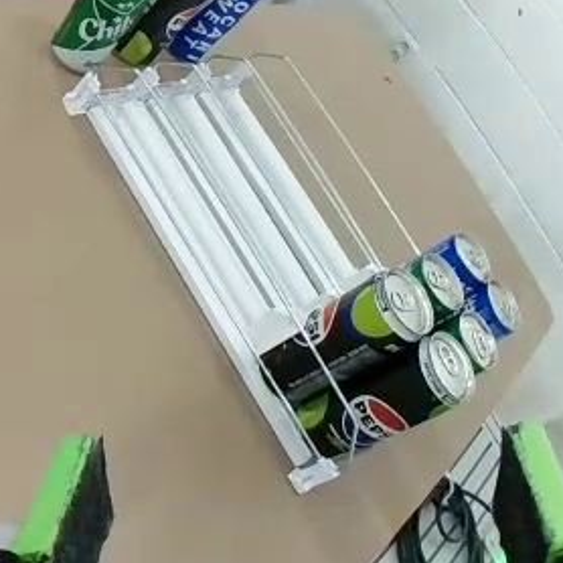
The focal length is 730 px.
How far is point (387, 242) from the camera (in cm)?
82.2
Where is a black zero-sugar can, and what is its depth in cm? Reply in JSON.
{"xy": [377, 323], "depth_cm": 48.7}
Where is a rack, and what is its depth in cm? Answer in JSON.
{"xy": [256, 225], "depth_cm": 67.3}
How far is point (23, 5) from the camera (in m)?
0.65
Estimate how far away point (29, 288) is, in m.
0.50
